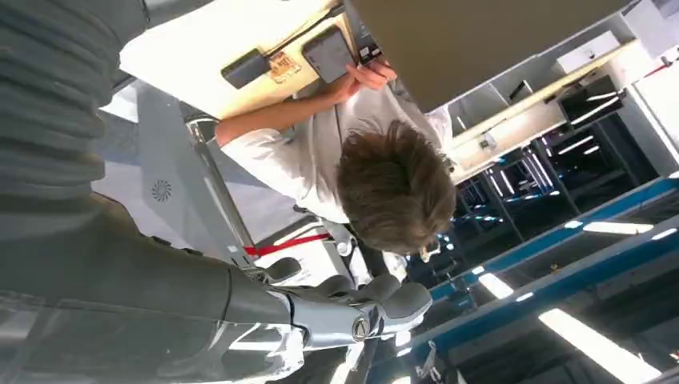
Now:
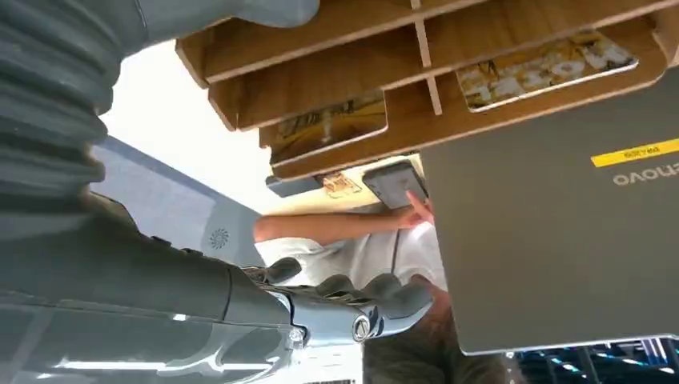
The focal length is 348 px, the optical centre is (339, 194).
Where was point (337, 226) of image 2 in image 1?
[287, 112]
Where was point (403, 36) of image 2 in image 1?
out of view
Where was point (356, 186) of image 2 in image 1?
[296, 65]
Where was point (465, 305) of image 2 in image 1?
[416, 88]
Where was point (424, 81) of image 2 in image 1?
out of view
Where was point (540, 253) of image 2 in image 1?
[454, 40]
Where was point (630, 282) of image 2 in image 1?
[509, 38]
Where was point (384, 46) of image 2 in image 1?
out of view
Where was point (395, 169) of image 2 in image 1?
[327, 36]
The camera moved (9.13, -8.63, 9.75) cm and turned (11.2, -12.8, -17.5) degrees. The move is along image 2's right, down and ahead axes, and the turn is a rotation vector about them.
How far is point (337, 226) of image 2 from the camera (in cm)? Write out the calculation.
Same point in image 1: (287, 112)
Lens distortion: small
Without the rotation = (287, 112) rotated by (-11.2, 12.8, 17.5) degrees = (381, 181)
Parallax in y = 181 - 226 = -45 px
Pixels from centre = 181 - 194 = -13 px
Depth = (focal length * move down - pixels from centre * move ahead) / parallax = (348 * (-8.63) - (-13) * 9.75) / (-45) = (-3003.24 - (-126.75)) / (-45) = -2876.49 / (-45) = 63.9 cm
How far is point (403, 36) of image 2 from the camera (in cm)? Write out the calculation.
Same point in image 1: out of view, so can't triangulate
Depth ~ 16.7 cm
